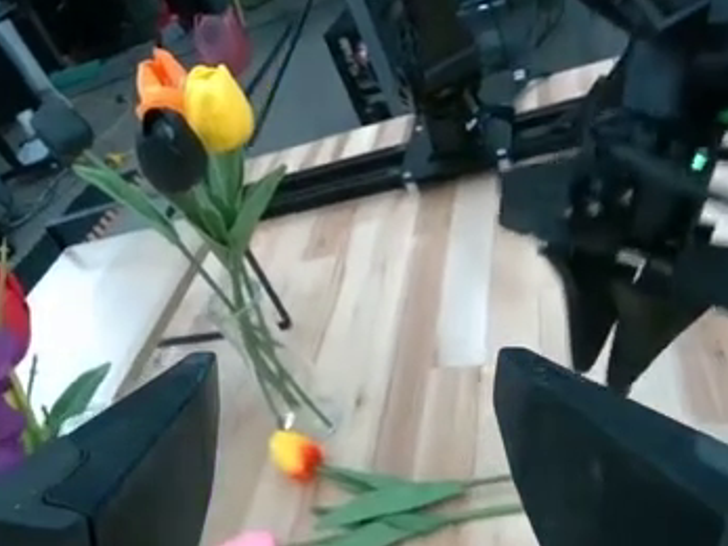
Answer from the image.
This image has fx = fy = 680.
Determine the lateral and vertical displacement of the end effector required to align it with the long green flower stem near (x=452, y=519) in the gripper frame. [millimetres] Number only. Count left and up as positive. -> -89, -255
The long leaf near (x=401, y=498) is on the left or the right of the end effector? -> right
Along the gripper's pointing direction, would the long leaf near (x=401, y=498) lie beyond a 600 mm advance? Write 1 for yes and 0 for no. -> 0
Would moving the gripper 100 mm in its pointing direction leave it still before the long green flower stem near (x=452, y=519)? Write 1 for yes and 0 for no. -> 1
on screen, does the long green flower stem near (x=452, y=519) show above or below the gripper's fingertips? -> below
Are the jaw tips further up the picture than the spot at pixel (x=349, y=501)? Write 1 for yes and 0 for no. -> 1
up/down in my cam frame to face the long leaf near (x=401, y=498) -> down
